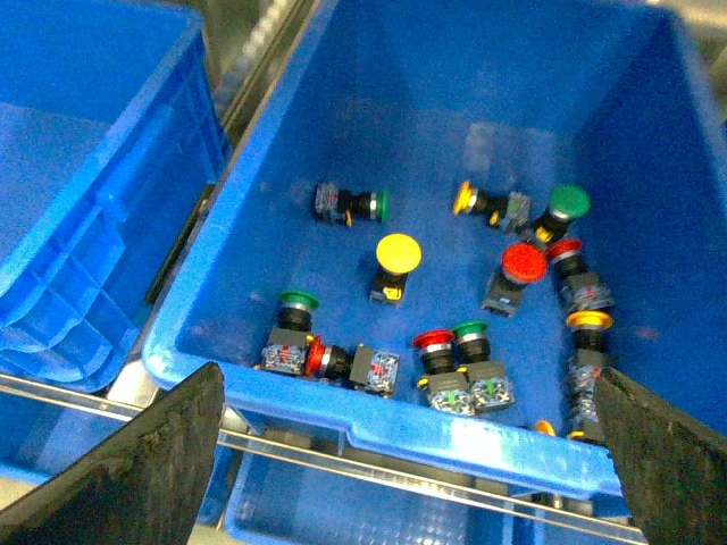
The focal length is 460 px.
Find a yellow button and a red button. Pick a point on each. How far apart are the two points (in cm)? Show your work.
Yellow button: pixel (398, 250), depth ≈ 40.2 cm
Red button: pixel (524, 261), depth ≈ 39.6 cm
Offset across the image ≈ 11.0 cm
Depth offset = 40.2 − 39.6 = 0.6 cm
Total distance = √(offset across the image² + depth offset²) = √(11.0² + 0.6²) = 11.0 cm
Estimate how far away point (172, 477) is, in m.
0.078
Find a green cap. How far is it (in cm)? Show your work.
Location: (569, 199)
Edges: (552, 191), (588, 208)
Apparent size = √((588 − 552)² + (208 − 191)²) = 40 px
Actual size ≈ 3.7 cm
Depth = focal length × actual size ÷ apparent size = 460 × 3.7 ÷ 40 = 42.5 cm
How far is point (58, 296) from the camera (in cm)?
28.8
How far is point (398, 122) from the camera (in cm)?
58.0
